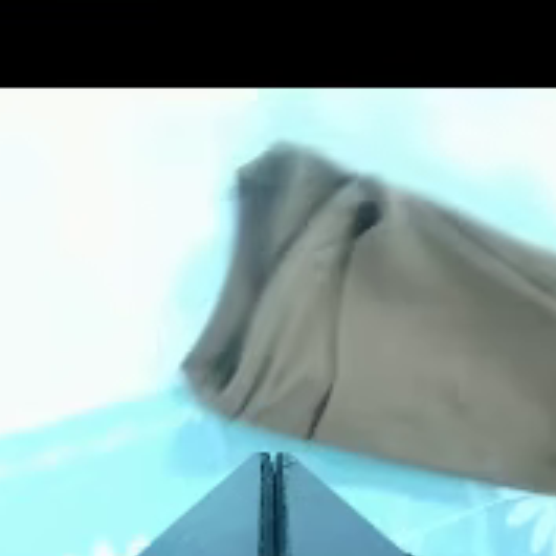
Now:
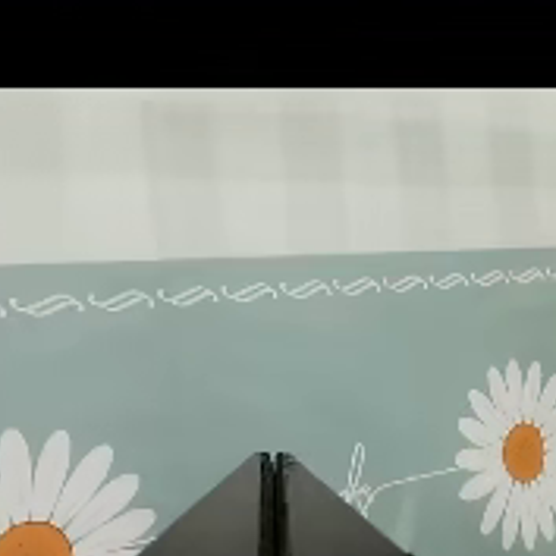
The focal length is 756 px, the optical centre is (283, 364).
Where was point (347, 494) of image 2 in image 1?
[397, 539]
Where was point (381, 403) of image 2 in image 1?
[421, 453]
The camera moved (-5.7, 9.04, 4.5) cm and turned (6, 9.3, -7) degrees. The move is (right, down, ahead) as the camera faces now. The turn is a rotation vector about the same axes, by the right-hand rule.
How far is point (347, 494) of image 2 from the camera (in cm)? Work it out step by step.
Same point in image 1: (397, 539)
Lens distortion: small
With the camera's turn undone = (397, 539) rotated by (-6, -9.3, 7) degrees = (248, 628)
Disparity in y = 628 - 494 = 134 px
Pixels from centre = 628 - 364 = 264 px
Depth = (focal length · move down - pixels from centre · move ahead) / disparity = (756 · 9.04 - 264 · 4.5) / 134 = (6834.24 - 1188) / 134 = 5646.24 / 134 = 42.1 cm
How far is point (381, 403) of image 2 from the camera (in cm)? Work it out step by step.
Same point in image 1: (421, 453)
Lens distortion: small
With the camera's turn undone = (421, 453) rotated by (-6, -9.3, 7) degrees = (282, 541)
Disparity in y = 541 - 403 = 138 px
Pixels from centre = 541 - 364 = 177 px
Depth = (focal length · move down - pixels from centre · move ahead) / disparity = (756 · 9.04 - 177 · 4.5) / 138 = (6834.24 - 796.5) / 138 = 6037.74 / 138 = 43.8 cm
